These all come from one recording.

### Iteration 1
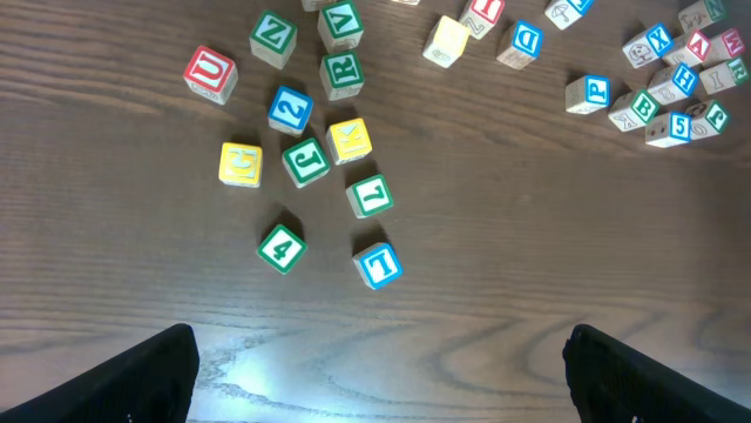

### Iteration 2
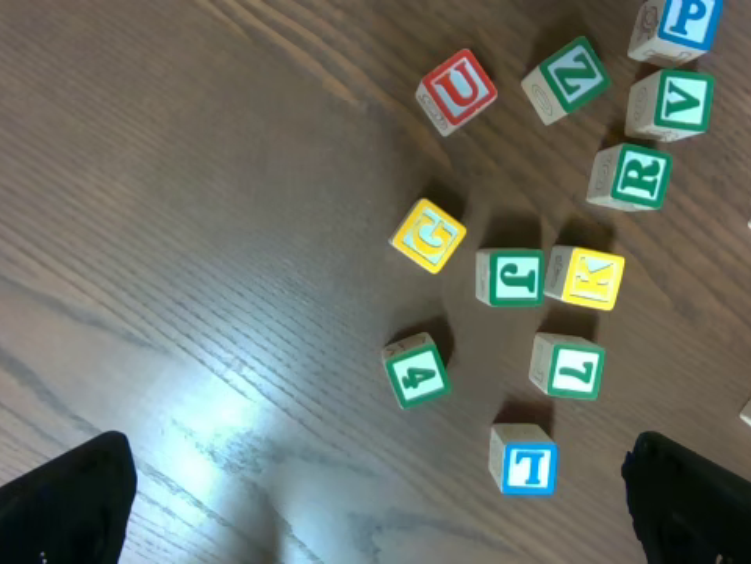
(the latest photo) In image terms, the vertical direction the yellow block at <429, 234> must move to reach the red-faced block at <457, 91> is up.

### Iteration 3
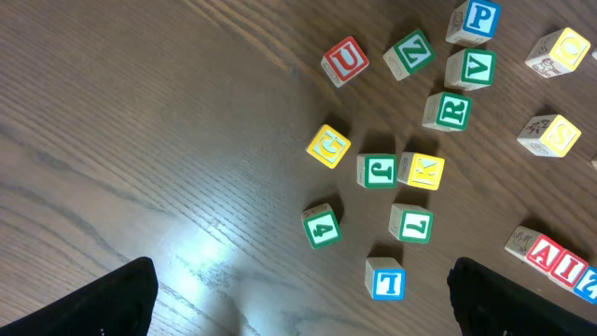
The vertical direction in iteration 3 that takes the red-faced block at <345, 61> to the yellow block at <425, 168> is down.
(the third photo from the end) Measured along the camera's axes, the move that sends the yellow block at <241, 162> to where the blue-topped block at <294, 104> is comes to 1.5 inches right, 2.0 inches up and 0.5 inches forward.
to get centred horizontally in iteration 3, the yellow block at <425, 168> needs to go left.
